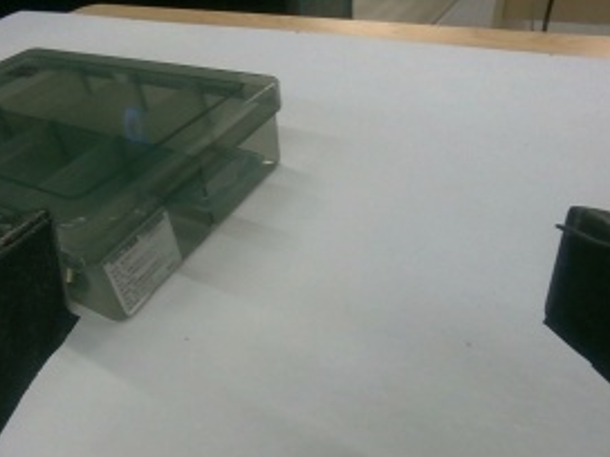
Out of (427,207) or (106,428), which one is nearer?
(106,428)

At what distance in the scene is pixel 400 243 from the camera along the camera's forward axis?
0.683 feet

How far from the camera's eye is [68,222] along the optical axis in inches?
6.58

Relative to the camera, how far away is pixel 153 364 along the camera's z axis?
0.167 metres

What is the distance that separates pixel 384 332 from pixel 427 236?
0.182 ft

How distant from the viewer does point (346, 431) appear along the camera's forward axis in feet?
0.470

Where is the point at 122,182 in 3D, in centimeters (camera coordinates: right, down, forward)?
(-7.2, -1.8, 18.8)

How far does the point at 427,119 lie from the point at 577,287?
225mm

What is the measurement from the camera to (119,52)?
0.434m

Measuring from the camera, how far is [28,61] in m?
0.303

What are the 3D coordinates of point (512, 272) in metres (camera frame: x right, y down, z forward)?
(0.077, 0.016, 0.188)

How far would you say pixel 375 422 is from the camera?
145mm

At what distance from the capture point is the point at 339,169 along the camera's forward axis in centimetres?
25.8

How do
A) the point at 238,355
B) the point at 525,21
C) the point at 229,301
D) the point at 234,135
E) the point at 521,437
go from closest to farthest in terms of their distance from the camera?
the point at 521,437, the point at 238,355, the point at 229,301, the point at 234,135, the point at 525,21

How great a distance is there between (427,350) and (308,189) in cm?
10.9

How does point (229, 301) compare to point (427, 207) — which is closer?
point (229, 301)

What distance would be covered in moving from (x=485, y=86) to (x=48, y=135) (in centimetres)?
25.7

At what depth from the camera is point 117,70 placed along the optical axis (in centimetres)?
28.3

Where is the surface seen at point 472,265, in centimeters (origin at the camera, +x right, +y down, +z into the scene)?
(6.4, 1.4, 19.3)

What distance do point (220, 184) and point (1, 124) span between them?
0.139m

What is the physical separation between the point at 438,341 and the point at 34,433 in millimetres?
135

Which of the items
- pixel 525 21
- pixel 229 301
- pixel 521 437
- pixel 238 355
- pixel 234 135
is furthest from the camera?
pixel 525 21

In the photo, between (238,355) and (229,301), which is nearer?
(238,355)
